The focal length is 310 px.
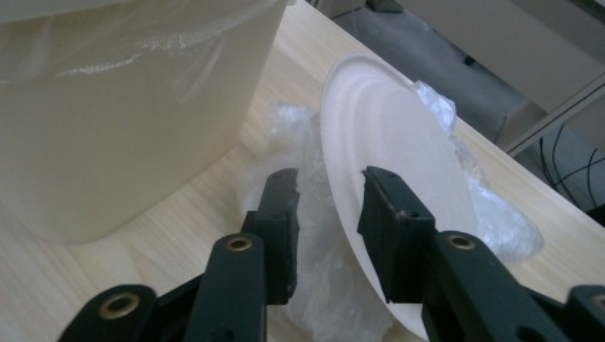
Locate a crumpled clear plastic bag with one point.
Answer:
(492, 207)

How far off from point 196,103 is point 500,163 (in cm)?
32.7

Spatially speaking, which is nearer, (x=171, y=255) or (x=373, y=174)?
(x=373, y=174)

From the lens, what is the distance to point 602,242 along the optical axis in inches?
12.39

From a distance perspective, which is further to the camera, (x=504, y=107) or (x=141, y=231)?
(x=504, y=107)

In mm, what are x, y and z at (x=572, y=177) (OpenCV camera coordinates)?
(1337, 32, 1519)

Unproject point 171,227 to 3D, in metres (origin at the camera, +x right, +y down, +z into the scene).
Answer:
(-0.076, 0.033, 0.180)

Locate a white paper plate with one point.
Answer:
(398,143)

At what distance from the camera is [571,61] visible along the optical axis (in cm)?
109.1

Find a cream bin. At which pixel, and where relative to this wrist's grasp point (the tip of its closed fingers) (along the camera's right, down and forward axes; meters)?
(129, 128), offset (-0.073, -0.022, 0.003)

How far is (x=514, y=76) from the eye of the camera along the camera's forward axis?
1.22 m

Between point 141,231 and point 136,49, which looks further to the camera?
point 141,231

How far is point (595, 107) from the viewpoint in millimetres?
1128

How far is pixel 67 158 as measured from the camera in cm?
10.5

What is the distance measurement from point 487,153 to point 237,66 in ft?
0.99

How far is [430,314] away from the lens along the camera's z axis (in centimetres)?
6.9

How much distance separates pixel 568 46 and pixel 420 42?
2.836 feet

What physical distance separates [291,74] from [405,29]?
1865mm

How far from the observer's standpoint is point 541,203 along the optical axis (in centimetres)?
31.8

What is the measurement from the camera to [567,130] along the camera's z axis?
1.73 metres
